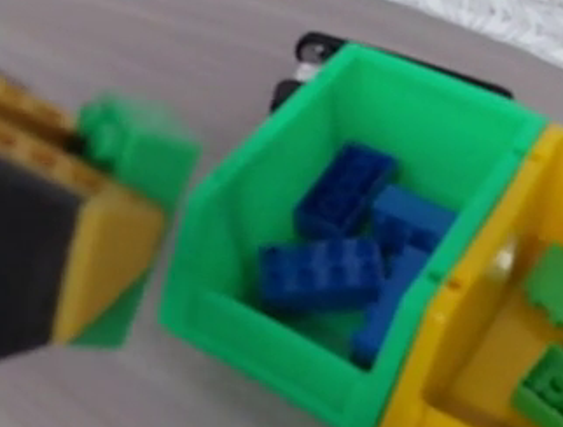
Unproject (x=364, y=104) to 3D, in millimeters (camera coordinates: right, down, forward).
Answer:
(48, -63, 414)

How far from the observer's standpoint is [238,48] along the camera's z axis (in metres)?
0.547

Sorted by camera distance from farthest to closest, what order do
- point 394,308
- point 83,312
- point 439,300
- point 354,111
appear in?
point 354,111, point 394,308, point 439,300, point 83,312

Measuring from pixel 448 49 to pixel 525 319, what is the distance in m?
0.243

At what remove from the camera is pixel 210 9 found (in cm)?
59.0

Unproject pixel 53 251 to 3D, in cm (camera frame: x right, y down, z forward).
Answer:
(-4.8, 0.7, 14.9)

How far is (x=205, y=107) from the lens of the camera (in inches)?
19.72

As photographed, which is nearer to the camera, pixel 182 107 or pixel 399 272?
pixel 399 272

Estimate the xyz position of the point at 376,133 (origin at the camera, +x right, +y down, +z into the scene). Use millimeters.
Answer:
(55, -47, 424)

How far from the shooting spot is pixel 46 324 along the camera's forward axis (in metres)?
0.157

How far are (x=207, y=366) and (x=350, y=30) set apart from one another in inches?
11.98

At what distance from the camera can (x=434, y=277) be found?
0.294m

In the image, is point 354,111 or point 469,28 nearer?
point 354,111

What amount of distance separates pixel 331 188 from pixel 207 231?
3.81 inches

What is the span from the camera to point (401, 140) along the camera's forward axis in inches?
16.32

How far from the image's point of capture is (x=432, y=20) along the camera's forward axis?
0.556 metres

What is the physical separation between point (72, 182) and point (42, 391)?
9.44 inches

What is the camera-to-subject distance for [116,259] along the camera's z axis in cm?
16.7

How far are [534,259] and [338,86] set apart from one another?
0.142 metres

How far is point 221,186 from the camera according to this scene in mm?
337

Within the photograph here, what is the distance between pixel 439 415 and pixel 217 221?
0.137m

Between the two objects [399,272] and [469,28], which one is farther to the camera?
[469,28]

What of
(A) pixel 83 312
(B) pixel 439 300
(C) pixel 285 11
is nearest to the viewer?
(A) pixel 83 312
